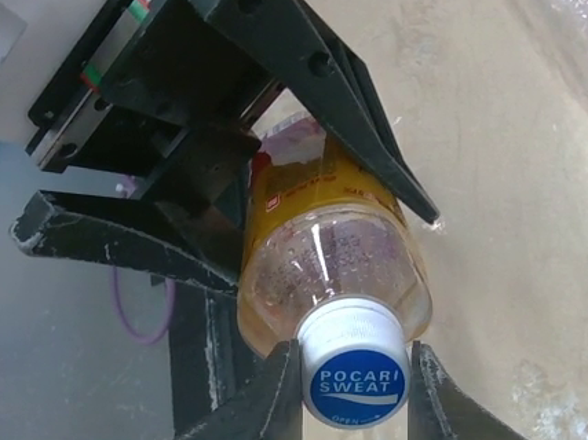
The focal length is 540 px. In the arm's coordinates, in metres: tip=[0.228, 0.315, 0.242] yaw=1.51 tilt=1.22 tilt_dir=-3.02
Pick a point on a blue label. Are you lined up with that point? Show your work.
Blue label: at (357, 388)
Spot straight below the gripper: (358, 355)
Error right in the image ≈ 0.004 m
Error up in the image ≈ -0.010 m
Image right, in the arm's axes = (cos(yaw), sin(yaw)) = (cos(1.51), sin(1.51)) = (0.061, 0.998)
Image up, in the arm's axes = (-sin(yaw), cos(yaw)) = (-0.998, 0.061)
Move = error right · image right + error up · image up = 0.004 · (0.061, 0.998) + (-0.010) · (-0.998, 0.061) = (0.010, 0.003) m
New position = tip + move = (0.228, 0.315) + (0.010, 0.003) = (0.238, 0.318) m
Distance to move = √(0.010² + 0.003²) = 0.010 m
Lined up (within 0.02 m)? 0.010 < 0.02, so yes
